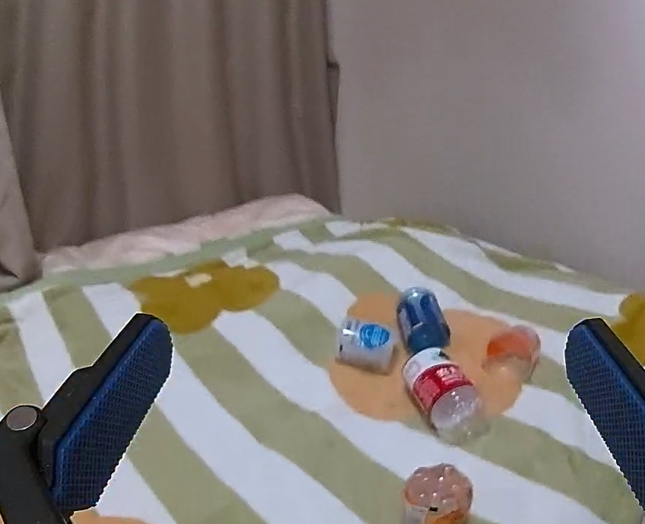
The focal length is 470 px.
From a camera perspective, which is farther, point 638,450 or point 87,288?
point 87,288

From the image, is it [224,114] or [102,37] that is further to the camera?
[224,114]

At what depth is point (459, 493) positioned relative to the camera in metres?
0.356

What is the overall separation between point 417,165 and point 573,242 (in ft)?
1.465

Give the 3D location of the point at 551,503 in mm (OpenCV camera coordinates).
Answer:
(220, 252, 388)

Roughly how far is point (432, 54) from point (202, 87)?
592 millimetres

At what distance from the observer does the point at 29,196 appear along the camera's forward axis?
96.3 centimetres

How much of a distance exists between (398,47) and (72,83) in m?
0.809

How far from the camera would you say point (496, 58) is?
871 mm

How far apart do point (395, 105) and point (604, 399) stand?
1.146 metres

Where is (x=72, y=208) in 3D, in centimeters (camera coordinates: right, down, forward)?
(-62.4, -11.5, 104.6)

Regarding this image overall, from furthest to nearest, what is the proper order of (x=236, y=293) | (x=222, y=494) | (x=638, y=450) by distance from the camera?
1. (x=236, y=293)
2. (x=222, y=494)
3. (x=638, y=450)

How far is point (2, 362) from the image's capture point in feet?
2.025

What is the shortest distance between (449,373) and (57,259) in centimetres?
90.6

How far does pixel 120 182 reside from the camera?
3.657 feet

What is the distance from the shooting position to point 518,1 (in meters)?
0.778

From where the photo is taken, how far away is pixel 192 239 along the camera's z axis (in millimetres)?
1087

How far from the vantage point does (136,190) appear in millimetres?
1138

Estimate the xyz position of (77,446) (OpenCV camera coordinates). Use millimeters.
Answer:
(-45, 35, 73)

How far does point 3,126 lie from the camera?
71.2 cm

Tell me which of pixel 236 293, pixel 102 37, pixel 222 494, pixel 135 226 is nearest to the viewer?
pixel 222 494

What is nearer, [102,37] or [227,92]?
[102,37]

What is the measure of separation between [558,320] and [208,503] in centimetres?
55.8
